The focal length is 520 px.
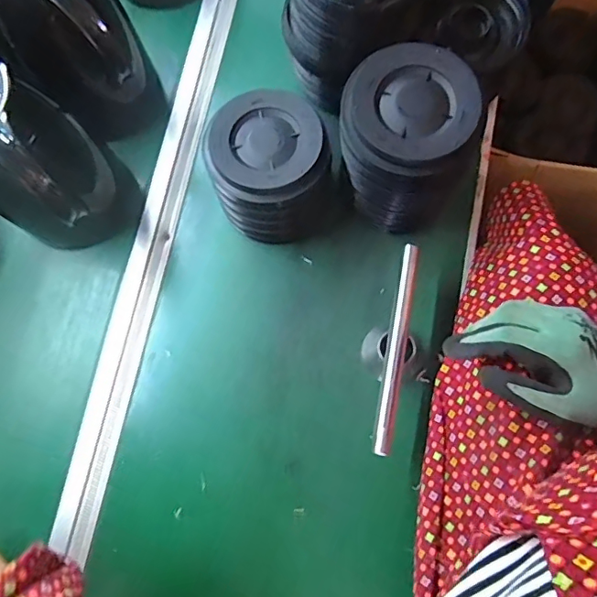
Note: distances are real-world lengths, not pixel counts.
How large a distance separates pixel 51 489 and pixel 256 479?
0.847 feet

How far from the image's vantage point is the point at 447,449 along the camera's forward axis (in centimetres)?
47.8

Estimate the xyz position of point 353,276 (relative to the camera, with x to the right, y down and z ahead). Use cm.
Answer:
(6.1, -2.3, 57.1)

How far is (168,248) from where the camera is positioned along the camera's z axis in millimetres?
593

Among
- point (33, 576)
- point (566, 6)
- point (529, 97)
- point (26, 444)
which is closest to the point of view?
point (33, 576)

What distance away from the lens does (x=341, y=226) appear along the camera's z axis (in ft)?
1.896

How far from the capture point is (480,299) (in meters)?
0.495

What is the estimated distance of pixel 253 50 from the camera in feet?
2.278

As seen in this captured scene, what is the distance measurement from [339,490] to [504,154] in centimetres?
43.9

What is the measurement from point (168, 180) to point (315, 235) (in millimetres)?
188

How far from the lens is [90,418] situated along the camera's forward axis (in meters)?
0.542

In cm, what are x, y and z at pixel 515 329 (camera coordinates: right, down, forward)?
(16.7, 2.4, 39.4)

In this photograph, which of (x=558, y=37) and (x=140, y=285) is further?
(x=558, y=37)

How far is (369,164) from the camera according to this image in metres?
0.448

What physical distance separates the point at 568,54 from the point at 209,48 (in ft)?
1.981

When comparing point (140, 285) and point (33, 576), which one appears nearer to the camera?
point (33, 576)

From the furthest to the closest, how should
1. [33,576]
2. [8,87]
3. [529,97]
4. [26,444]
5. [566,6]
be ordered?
[566,6] → [529,97] → [26,444] → [8,87] → [33,576]

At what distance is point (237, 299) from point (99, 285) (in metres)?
0.158

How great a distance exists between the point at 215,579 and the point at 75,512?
150 mm

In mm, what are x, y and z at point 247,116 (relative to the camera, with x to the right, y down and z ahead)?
(-50, -178, 516)

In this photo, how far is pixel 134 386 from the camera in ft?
1.827

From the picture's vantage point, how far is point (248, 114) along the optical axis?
516mm

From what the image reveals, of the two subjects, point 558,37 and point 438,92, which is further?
point 558,37
